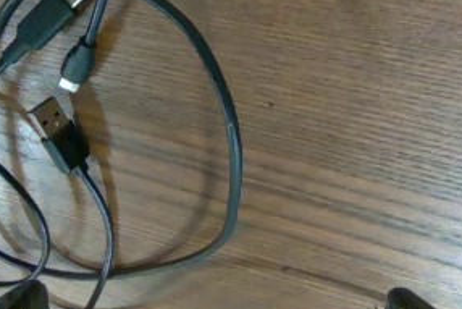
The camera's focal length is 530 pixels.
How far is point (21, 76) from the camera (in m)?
0.219
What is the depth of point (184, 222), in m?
0.227
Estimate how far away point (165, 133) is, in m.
0.209
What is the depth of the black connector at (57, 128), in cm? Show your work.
Actual size ≈ 3.3 cm
Edge pixels: (40, 103), (83, 168)
Size in pixels = √((83 − 40)² + (168 − 103)²) = 78 px
Distance from the camera = focal length × actual size ÷ size in pixels = 530 × 3.3 ÷ 78 = 22.4 cm
